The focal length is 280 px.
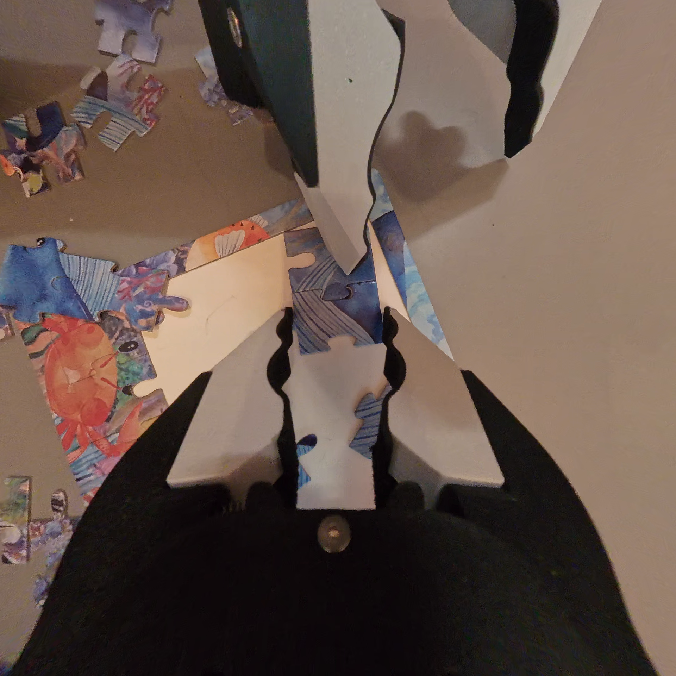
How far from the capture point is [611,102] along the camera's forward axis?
0.501 feet

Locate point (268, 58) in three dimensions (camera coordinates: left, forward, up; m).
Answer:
(0.015, 0.060, 0.059)

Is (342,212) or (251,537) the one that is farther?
(342,212)

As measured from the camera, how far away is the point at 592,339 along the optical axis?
0.152 metres

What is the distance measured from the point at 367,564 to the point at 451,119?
0.654 feet

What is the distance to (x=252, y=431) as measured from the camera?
0.236ft

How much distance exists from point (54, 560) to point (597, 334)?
0.320 metres

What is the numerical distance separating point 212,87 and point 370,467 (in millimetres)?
228

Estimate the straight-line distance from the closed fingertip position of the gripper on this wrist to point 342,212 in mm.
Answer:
59

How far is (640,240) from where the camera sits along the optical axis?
15.2 centimetres

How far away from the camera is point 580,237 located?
0.501 ft

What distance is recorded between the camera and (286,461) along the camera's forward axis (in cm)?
7.5

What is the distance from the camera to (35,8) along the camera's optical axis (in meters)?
0.162

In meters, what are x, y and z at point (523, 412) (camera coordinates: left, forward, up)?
(-0.099, 0.153, -0.040)

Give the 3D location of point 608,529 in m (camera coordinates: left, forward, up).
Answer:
(-0.143, 0.150, -0.101)

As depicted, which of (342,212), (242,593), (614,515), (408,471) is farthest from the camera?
(614,515)

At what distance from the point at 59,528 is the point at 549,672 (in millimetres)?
226

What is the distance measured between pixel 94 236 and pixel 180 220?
51 mm

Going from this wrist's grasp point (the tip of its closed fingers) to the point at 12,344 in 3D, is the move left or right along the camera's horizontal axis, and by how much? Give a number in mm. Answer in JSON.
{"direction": "left", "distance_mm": 184}

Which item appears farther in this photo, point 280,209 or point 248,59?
point 280,209

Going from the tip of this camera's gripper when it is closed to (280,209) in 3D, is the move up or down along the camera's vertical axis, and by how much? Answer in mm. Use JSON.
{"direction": "up", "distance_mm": 56}

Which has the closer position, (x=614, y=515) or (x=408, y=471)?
(x=408, y=471)

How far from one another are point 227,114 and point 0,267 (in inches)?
6.08

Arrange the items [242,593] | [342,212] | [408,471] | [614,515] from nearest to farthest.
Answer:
[242,593] → [408,471] → [342,212] → [614,515]

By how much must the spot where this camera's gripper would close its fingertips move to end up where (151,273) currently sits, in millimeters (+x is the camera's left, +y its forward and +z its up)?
(104, 5, 21)

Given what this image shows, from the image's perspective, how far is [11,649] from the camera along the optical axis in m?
0.155

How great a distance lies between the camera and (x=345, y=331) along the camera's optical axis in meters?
0.156
